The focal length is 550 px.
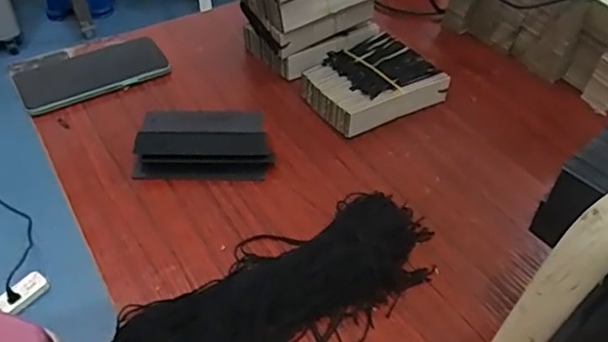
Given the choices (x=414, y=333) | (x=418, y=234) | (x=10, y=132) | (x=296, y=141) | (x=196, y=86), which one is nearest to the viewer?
(x=414, y=333)

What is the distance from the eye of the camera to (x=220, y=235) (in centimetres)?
47.1

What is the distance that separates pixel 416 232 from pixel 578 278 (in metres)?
0.271

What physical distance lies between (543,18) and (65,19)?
6.278 ft

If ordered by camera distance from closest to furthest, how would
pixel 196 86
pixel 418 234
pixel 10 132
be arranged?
pixel 418 234, pixel 196 86, pixel 10 132

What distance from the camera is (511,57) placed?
65.8cm

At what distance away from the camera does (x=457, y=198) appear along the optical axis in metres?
0.518

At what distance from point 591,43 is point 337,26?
0.273 metres

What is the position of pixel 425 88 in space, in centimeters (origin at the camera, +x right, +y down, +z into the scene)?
(12.8, -8.7, 57.3)

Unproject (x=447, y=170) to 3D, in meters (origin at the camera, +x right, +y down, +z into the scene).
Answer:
(0.142, 0.000, 0.538)

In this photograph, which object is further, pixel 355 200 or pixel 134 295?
pixel 355 200

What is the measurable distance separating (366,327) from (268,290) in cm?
7.9

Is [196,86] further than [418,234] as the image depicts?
Yes

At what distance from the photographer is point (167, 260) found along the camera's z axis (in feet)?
1.479

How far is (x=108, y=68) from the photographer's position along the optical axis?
2.053ft

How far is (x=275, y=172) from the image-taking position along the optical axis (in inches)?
20.47

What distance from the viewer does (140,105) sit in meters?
0.613

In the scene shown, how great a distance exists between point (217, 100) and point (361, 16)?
0.193m

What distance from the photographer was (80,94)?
595mm

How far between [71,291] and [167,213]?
919 mm

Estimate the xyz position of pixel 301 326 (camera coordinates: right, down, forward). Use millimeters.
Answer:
(-2, 116, 406)

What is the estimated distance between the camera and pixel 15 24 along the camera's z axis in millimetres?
2219

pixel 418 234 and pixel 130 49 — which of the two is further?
pixel 130 49
